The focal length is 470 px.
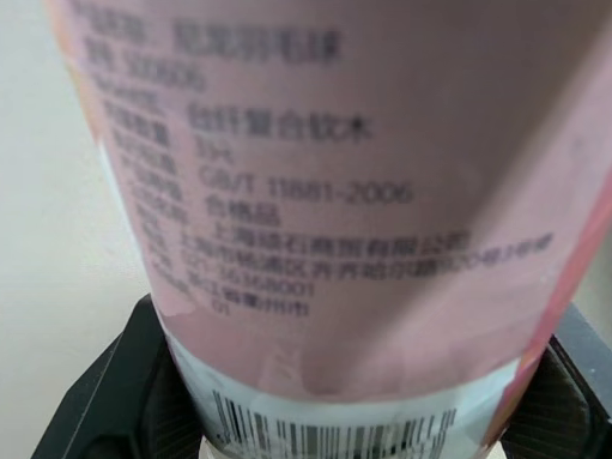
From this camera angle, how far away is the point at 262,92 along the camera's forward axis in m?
0.040

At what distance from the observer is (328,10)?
0.116 ft

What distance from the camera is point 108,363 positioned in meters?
0.065

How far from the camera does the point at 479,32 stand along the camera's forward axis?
0.036 meters

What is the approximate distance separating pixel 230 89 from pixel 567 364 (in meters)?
0.056

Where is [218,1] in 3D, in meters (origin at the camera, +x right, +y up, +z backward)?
(-0.007, 0.018, -0.037)

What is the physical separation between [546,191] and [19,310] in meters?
0.143

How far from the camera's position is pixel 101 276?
0.138 m

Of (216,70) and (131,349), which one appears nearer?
(216,70)

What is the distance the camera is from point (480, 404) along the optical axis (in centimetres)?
5.8

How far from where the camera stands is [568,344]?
6.4 centimetres

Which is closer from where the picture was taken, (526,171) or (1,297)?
(526,171)

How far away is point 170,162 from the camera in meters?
0.048

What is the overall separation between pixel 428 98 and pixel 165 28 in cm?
2.2

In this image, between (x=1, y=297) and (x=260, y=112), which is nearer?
(x=260, y=112)

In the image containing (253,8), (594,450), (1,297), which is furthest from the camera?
(1,297)

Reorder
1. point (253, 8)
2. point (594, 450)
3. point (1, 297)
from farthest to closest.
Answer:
point (1, 297) → point (594, 450) → point (253, 8)

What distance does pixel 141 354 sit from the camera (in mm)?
65

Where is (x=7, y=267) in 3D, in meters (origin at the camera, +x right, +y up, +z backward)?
(-0.090, -0.012, -0.141)

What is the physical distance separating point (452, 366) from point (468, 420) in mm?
11

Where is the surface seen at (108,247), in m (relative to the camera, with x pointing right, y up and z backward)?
(-0.059, -0.005, -0.141)

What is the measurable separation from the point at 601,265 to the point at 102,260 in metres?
0.141
